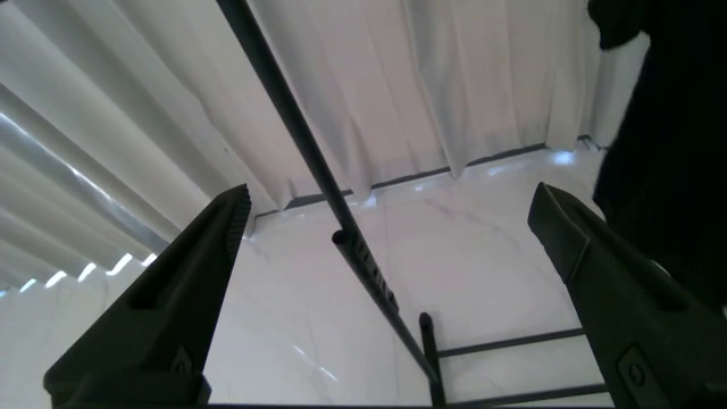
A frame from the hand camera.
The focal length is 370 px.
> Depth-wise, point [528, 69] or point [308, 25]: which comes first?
point [308, 25]
